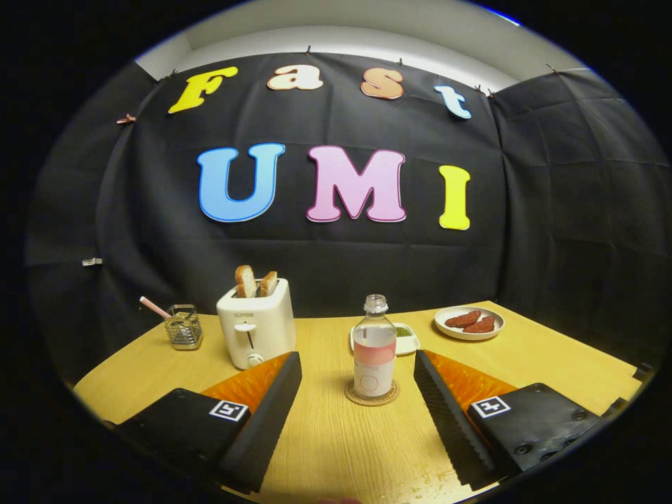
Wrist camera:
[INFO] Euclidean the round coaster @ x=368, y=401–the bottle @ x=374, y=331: 15 cm
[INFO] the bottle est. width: 5 cm
